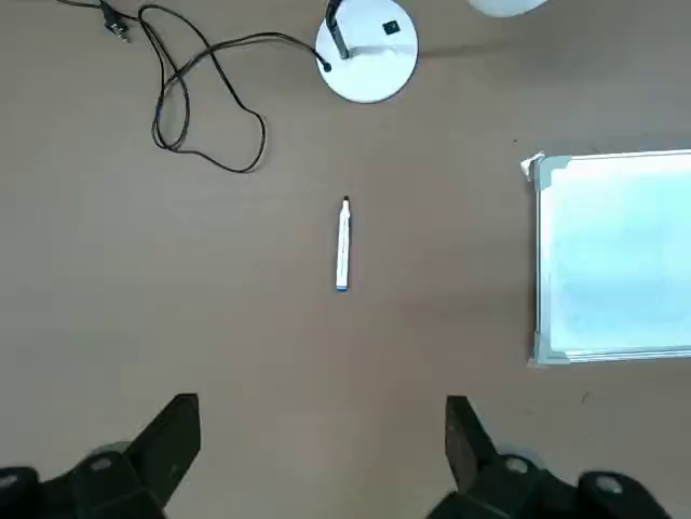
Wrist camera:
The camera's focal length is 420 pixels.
Can you measure the spot at column 504, row 293 to the spot at column 309, row 375, in centimetres?
Around 31.4 centimetres.

Can you measure the spot at column 365, row 185 to the spot at column 100, row 329, in centimetres?
Around 46.0 centimetres.

Can you measure the spot at column 265, row 453 to the spot at column 274, row 452, in centimetres?
Around 1.6 centimetres.

